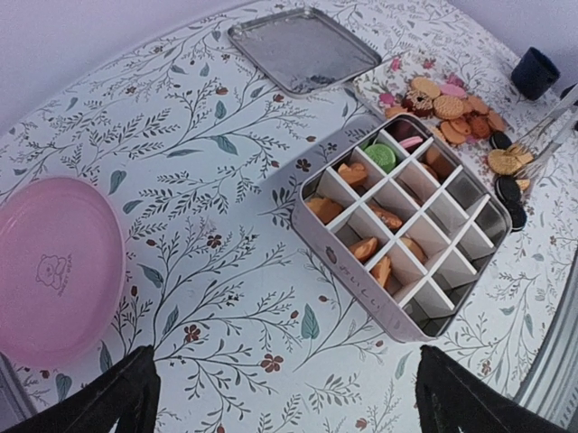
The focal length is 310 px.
Q: Turning the camera which way, right or left, would succeed in moving the pink plate at (63, 263) toward the centre of the frame?
A: left
Q: After a quarter turn to the left, which edge would the pink plate at (63, 263) be closer to, the bottom or top?
A: bottom
Q: Want the round golden cookie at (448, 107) farther from the image centre? Push it from which side, right or left?
A: left
Q: Would an arrow drawn from the gripper pointing toward the round golden cookie aim to the left or right?
A: right
